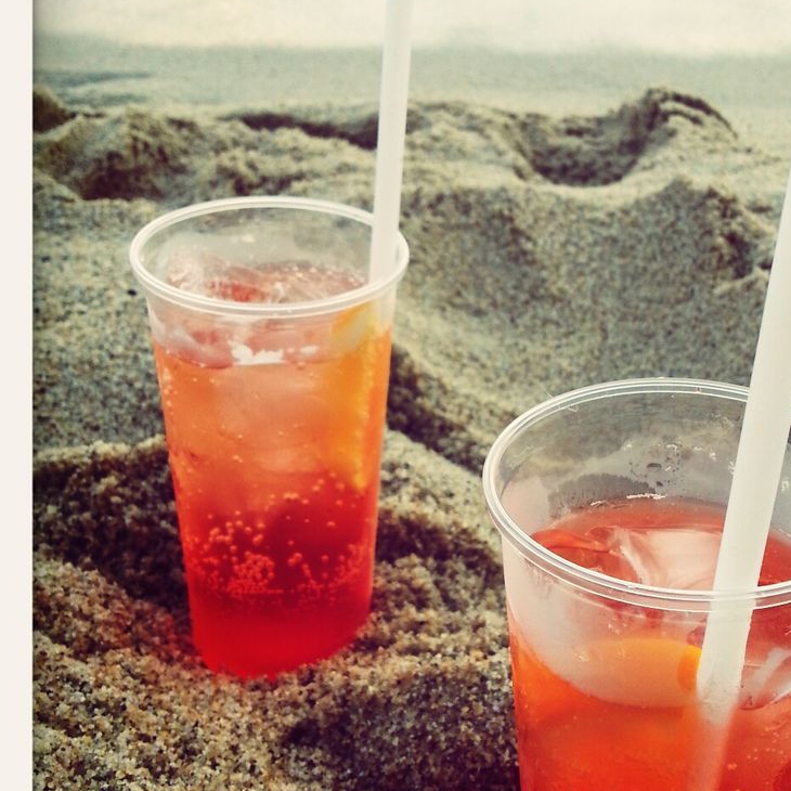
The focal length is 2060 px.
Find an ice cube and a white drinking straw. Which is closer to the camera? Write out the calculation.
Ice cube: at (669, 555), depth ≈ 47.4 cm
White drinking straw: at (754, 489), depth ≈ 42.2 cm
Depths: 42.2 < 47.4
Closer to the camera: white drinking straw
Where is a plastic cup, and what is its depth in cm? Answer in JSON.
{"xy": [645, 684], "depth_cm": 44.0}
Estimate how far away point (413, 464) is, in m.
0.649
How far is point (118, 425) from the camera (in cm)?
65.1
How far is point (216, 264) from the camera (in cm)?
58.6
